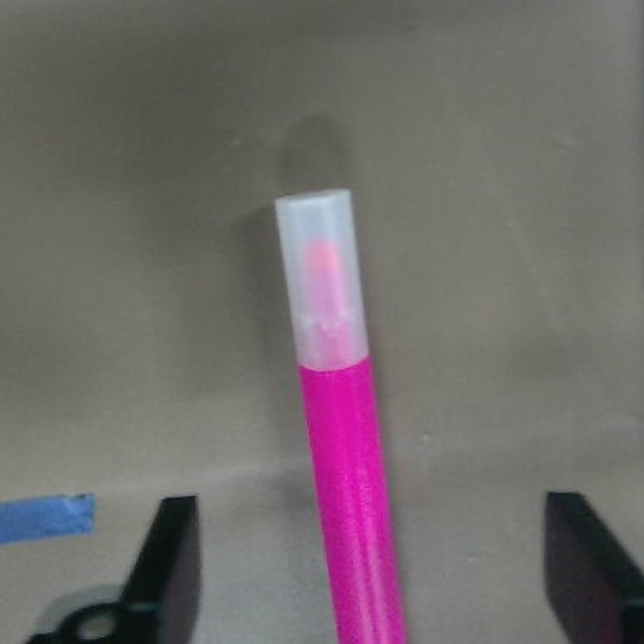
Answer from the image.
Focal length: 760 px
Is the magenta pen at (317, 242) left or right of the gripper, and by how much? left by 11 millimeters
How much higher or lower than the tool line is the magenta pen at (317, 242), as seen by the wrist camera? up by 60 millimeters
